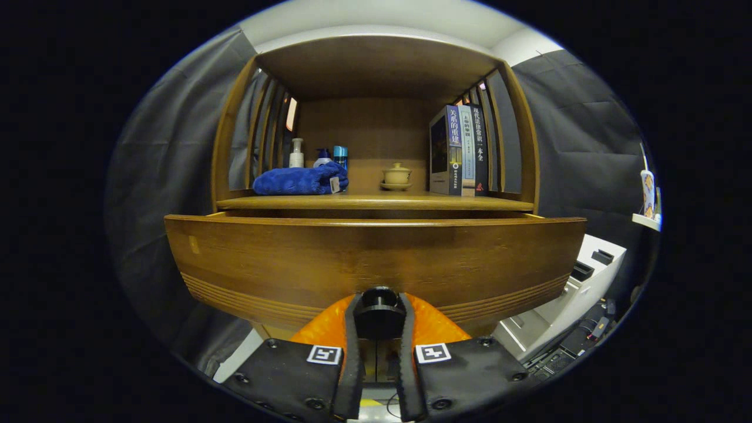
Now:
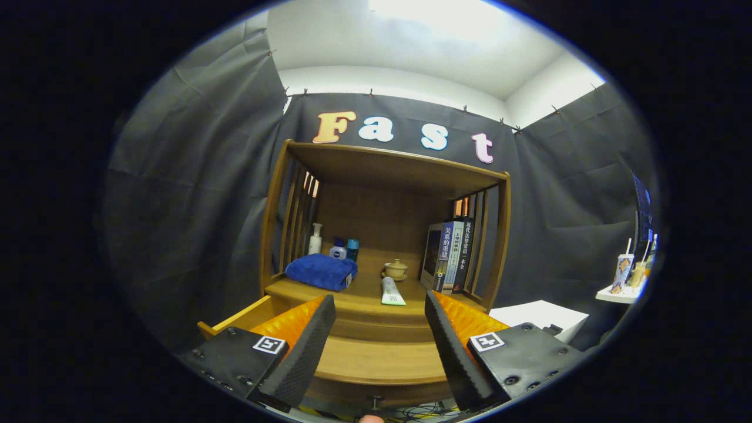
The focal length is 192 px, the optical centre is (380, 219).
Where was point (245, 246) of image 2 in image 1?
hidden
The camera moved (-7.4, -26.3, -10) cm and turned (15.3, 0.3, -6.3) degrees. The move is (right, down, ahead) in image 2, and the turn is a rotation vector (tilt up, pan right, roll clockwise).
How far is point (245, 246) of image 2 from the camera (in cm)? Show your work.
Match in image 1: hidden, so can't triangulate
Depth by eye ≈ 87.0 cm
